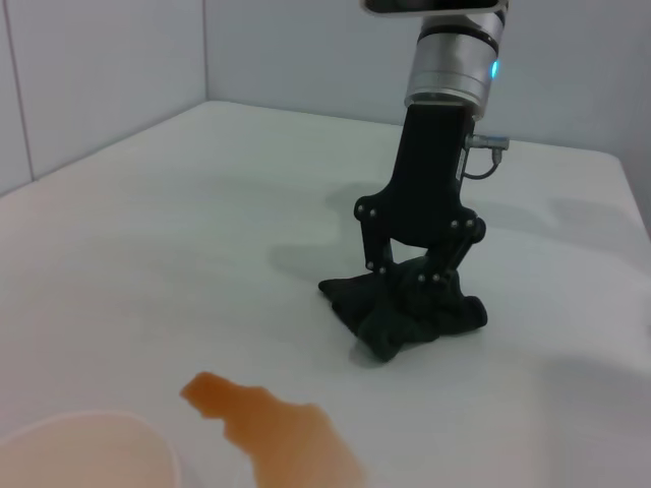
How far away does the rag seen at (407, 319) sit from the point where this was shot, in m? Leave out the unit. 0.407
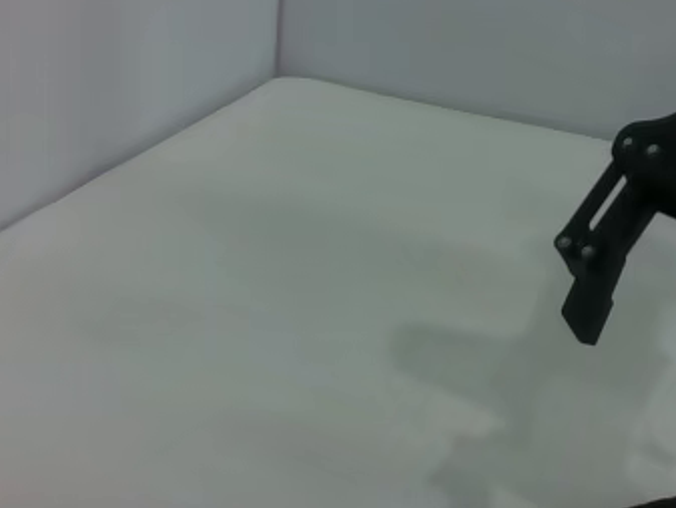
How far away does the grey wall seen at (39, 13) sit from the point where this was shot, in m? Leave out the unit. 0.658
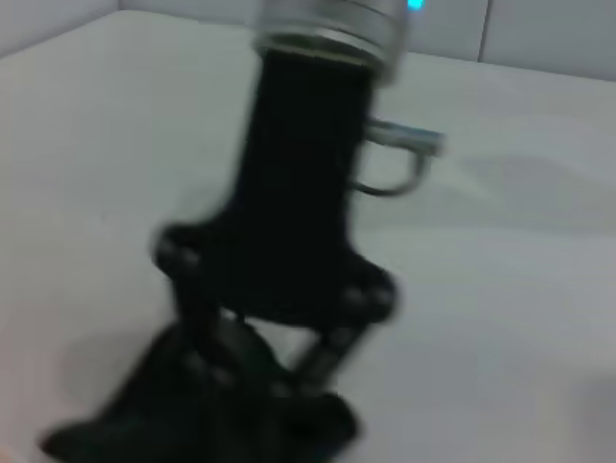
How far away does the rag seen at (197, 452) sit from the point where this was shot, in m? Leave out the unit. 0.323
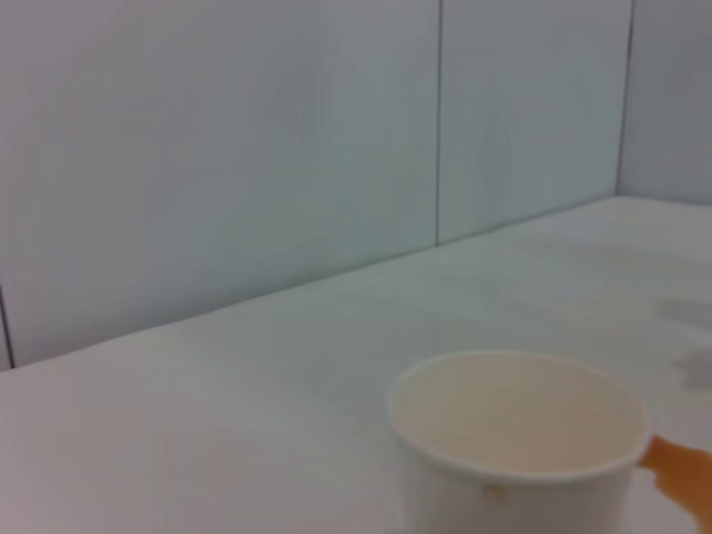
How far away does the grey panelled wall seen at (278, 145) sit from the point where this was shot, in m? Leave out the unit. 0.541
